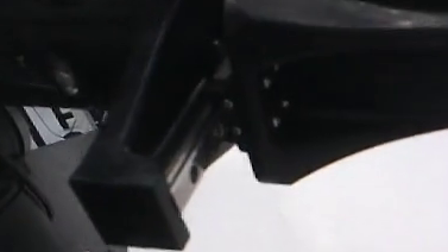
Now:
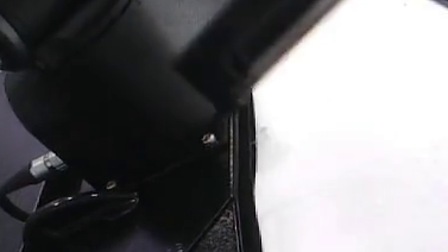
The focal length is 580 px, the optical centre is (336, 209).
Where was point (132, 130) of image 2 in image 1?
out of view
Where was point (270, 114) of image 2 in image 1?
out of view
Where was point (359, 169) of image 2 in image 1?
out of view
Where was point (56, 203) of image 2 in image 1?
out of view
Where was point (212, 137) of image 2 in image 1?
out of view
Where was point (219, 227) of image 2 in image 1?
out of view
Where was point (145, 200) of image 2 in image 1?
out of view
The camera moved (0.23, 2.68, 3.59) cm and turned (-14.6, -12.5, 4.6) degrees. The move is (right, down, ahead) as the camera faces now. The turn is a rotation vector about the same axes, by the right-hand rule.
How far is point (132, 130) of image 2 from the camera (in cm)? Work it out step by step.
In image 1: out of view, so can't triangulate
Depth ≈ 33.9 cm
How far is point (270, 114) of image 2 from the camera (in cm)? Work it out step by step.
In image 1: out of view, so can't triangulate
Depth ≈ 37.0 cm
